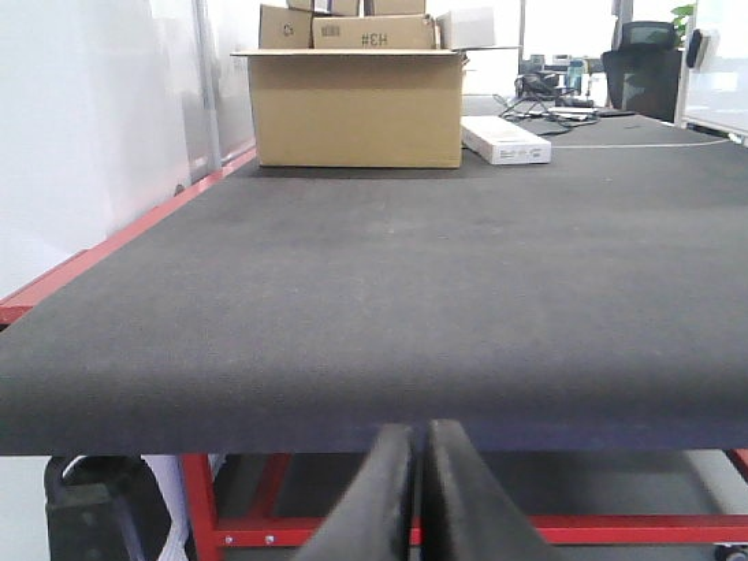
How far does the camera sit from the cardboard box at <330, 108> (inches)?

Close to 56.9 in.

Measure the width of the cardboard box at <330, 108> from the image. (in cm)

Approximately 23.3 cm.

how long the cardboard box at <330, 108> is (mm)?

Estimated 442 mm.

